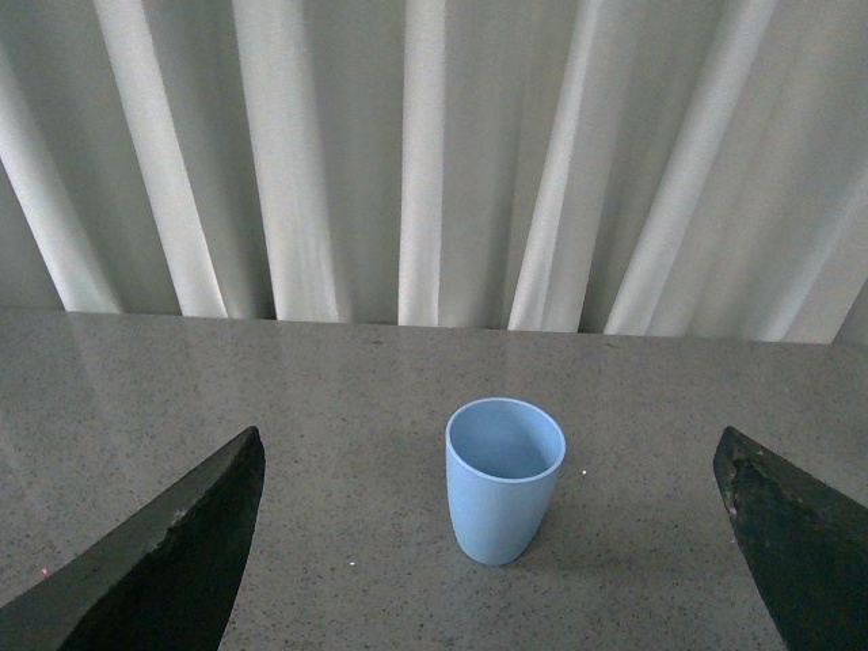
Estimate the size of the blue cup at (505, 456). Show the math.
Actual size: about 11.7 cm
Edge pixels: (505, 398), (505, 563)
Size in the image = 563 - 398 = 165 px
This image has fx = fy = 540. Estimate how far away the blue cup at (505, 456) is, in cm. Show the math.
Depth = focal length * actual size / size in the image = 540 * 11.7 / 165 = 38.3 cm
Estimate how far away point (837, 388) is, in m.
0.58
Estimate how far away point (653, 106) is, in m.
0.54
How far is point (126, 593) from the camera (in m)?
0.06
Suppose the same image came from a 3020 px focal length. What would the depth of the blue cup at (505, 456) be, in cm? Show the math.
Depth = focal length * actual size / size in the image = 3020 * 11.7 / 165 = 214.1 cm
